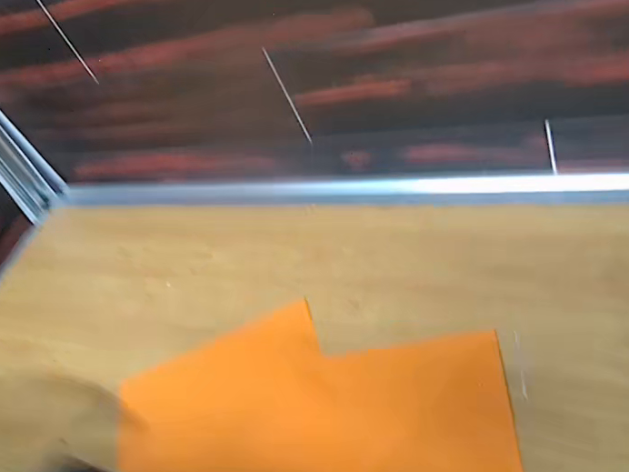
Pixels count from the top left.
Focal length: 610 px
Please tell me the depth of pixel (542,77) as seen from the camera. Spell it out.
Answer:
Twenty inches
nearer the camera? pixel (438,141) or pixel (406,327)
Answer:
Pixel (406,327)
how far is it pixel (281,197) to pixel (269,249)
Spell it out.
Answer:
Three inches
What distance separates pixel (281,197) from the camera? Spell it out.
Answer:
Twenty-six inches
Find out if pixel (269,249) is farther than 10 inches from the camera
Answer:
Yes
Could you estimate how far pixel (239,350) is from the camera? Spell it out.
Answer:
Twenty-one inches
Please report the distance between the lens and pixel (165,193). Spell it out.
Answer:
Twenty-nine inches
